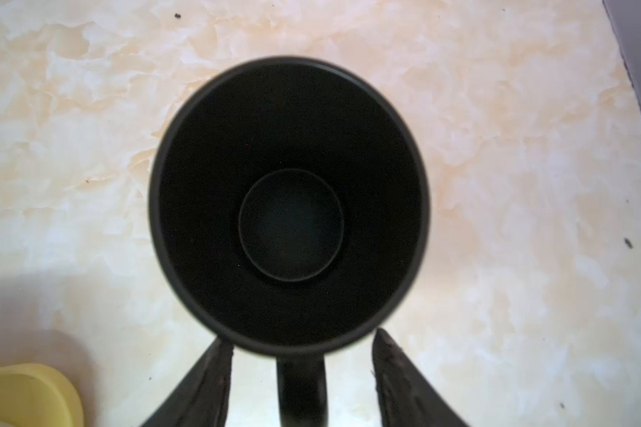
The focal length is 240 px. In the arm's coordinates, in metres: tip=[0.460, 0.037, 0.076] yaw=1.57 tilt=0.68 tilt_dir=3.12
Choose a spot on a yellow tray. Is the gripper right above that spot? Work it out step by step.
Yellow tray: at (25, 395)
Spot straight below the gripper: (295, 311)
Gap right in the picture ≈ -0.153 m
Gap up in the picture ≈ -0.040 m
Picture right, in the arm's axes = (cos(yaw), sin(yaw)) = (cos(1.57), sin(1.57)) = (0.001, 1.000)
Picture up, in the arm's axes = (-sin(yaw), cos(yaw)) = (-1.000, 0.001)
Move = gap right × picture right + gap up × picture up = -0.153 × (0.001, 1.000) + (-0.040) × (-1.000, 0.001) = (0.040, -0.153) m
New position = tip + move = (0.460, 0.037) + (0.040, -0.153) = (0.500, -0.116) m
Distance to move = √(0.040² + (-0.153)²) = 0.158 m
Lined up (within 0.02 m)? 0.158 ≥ 0.02, so no
